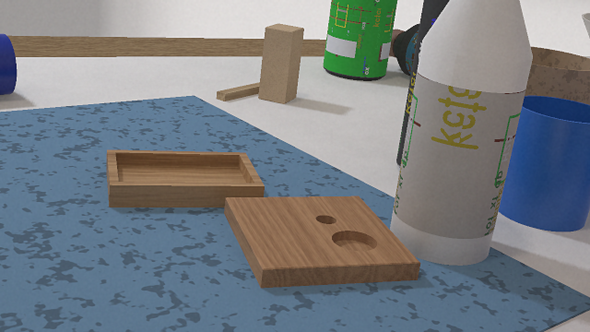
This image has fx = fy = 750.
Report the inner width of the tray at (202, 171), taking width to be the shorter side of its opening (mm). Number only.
46

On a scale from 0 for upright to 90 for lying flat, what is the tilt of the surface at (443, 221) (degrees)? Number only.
0

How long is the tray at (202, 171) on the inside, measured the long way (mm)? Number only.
74

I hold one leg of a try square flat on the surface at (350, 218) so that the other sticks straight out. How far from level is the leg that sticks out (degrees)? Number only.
90

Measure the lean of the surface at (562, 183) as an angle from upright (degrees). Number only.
1

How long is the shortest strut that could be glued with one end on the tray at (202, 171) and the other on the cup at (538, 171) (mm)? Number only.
148

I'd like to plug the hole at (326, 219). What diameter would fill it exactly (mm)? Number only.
11

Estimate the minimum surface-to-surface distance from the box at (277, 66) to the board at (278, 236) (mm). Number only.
223

